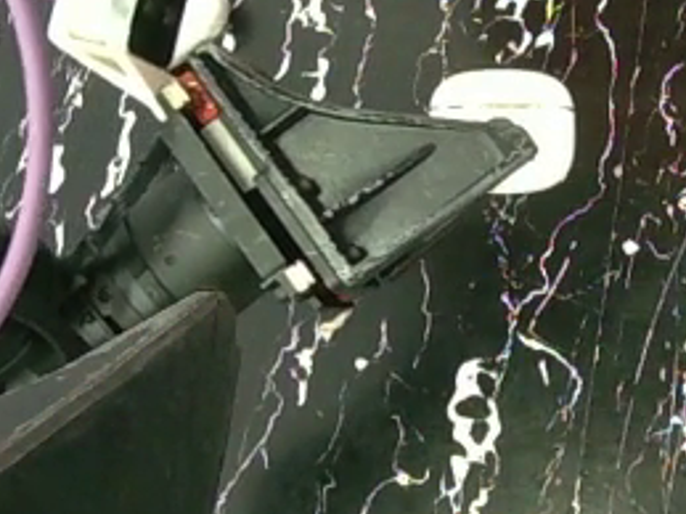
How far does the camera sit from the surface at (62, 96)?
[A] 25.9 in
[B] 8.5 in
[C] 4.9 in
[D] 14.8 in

A

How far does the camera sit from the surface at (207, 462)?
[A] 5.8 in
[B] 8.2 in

A

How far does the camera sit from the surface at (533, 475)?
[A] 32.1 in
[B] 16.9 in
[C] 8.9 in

B

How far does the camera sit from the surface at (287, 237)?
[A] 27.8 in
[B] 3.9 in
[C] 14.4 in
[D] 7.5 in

C

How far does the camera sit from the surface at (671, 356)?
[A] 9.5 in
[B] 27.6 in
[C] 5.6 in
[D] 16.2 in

D

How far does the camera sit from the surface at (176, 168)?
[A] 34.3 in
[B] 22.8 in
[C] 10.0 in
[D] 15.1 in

D

